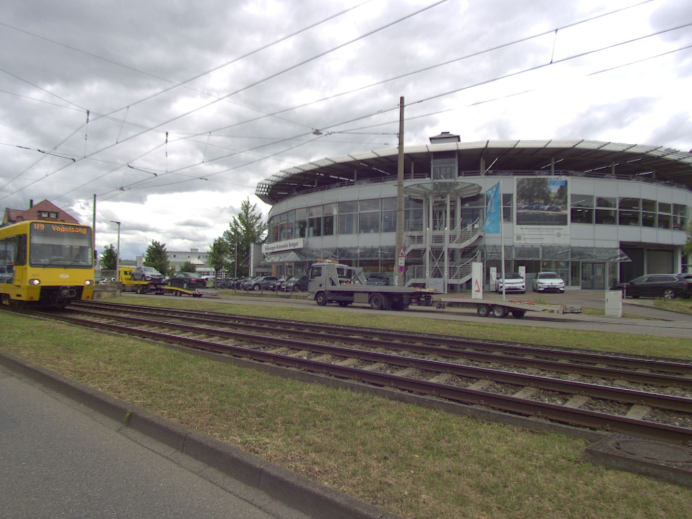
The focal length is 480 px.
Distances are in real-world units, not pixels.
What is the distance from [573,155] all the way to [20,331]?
4423cm

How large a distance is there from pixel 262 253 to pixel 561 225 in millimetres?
41448

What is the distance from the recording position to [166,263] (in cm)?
5548

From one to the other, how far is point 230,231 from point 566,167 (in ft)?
161

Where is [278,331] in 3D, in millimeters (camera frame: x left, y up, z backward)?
(2147, -2188, -14971)

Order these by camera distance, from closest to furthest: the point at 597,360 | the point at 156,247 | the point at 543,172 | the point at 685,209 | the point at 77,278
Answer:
the point at 597,360, the point at 77,278, the point at 543,172, the point at 685,209, the point at 156,247

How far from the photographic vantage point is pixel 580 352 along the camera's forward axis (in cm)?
1006

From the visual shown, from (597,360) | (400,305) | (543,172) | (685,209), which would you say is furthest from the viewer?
(685,209)

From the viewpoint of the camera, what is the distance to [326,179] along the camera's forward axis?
52.9m

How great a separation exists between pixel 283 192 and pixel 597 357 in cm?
5433

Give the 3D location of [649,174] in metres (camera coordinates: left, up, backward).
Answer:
(-30.77, 8.39, -50.69)

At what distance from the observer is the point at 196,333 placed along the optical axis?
1282 centimetres

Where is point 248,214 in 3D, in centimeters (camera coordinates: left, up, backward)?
(1592, 705, -7768)

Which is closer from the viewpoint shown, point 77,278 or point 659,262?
point 77,278

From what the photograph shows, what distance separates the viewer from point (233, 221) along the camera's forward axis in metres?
76.5

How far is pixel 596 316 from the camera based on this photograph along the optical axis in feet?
77.7

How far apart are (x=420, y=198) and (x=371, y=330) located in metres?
28.8

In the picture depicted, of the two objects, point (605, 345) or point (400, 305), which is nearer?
point (605, 345)

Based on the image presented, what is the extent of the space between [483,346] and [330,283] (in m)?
18.4

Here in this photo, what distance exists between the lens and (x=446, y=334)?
12575 mm

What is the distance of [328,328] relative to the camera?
1482 cm

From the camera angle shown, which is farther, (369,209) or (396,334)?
(369,209)

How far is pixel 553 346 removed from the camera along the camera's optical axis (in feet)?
35.4
